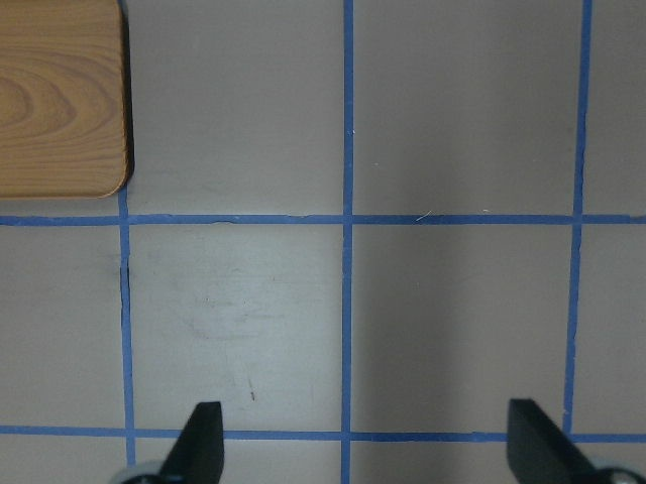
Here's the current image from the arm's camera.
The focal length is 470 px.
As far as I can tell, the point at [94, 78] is 493 mm from the camera.
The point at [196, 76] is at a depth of 493 mm.
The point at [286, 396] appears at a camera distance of 517 mm.
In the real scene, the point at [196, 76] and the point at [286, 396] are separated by 360 mm, point to point.
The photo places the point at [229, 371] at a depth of 517 mm.
